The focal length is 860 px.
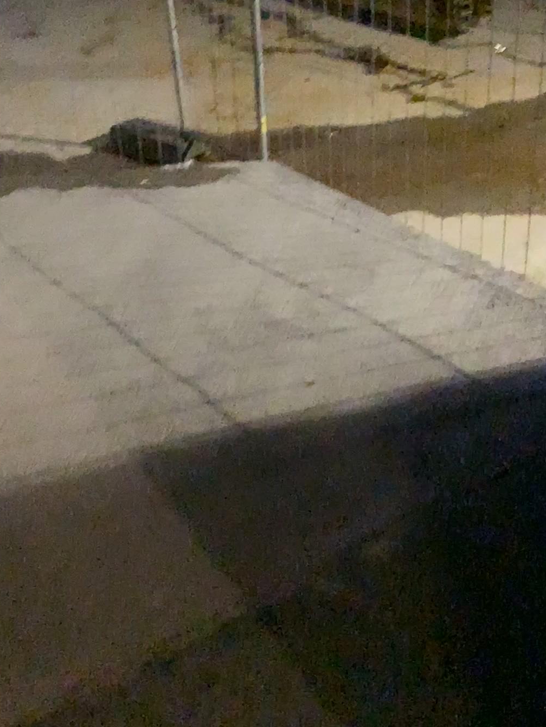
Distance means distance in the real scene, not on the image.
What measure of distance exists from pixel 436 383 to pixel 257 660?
3.36ft

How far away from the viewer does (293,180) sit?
400 centimetres

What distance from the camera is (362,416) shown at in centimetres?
234

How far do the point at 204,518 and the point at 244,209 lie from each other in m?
1.98

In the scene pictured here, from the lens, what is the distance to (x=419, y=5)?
3.09m

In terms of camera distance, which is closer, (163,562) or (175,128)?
(163,562)

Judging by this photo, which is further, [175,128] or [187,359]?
[175,128]

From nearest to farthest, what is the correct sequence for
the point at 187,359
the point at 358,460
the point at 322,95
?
the point at 358,460, the point at 187,359, the point at 322,95

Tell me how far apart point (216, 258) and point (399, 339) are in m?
0.96

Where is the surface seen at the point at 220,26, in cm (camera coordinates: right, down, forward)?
(-25, -164, 407)

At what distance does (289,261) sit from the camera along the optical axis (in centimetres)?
322

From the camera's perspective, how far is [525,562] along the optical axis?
184cm

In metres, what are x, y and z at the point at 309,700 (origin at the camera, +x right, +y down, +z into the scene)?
(0.07, 0.60, 1.61)

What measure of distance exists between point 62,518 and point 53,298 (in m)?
1.25

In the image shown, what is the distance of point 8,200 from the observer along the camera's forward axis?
4150mm

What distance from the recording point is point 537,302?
2753mm

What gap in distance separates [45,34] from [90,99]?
376mm

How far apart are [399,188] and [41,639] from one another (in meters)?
2.44

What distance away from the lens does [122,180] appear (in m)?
4.23

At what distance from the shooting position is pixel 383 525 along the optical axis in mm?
1965

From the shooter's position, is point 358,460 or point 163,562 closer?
point 163,562

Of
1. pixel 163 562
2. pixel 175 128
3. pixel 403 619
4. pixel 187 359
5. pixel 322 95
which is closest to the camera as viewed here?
pixel 403 619

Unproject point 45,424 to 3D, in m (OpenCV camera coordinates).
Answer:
(-0.65, 0.17, 2.45)
